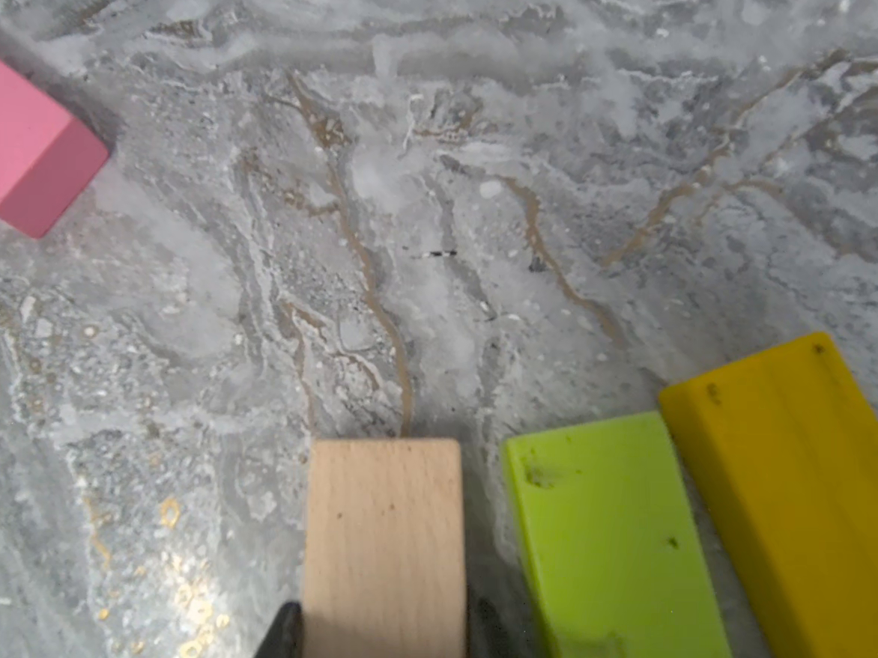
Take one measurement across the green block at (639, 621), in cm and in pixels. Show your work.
True span ≈ 3.0 cm
Opposite edges: (547, 647), (716, 600)
Apparent span = sqrt((716 - 547)^2 + (647 - 600)^2) = 175 px
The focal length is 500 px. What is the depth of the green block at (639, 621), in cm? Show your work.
Depth = focal length * true span / apparent span = 500 * 3.0 / 175 = 8.6 cm
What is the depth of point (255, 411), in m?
0.111
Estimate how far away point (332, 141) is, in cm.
12.5
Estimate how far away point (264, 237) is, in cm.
12.0
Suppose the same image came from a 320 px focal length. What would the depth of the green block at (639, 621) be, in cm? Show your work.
Depth = focal length * true span / apparent span = 320 * 3.0 / 175 = 5.5 cm
